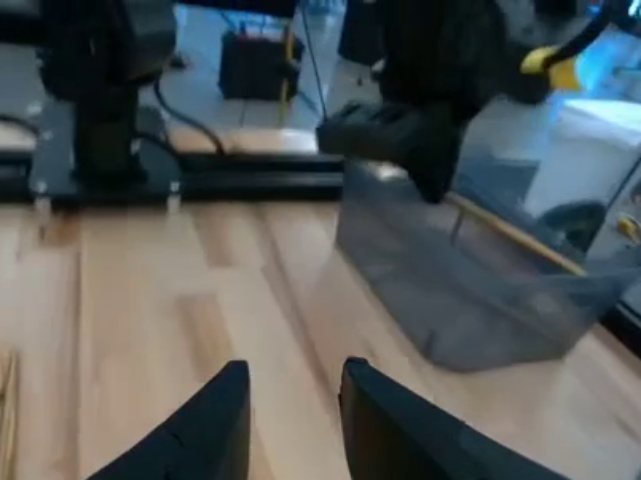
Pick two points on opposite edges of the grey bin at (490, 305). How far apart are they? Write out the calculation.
Physical size ≈ 18.7 cm
Edge pixels: (341, 249), (600, 315)
Size in the image = √((600 - 341)² + (315 - 249)²) = 267 px
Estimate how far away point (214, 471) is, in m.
0.06
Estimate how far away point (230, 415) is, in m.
0.08
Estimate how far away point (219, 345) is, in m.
0.33
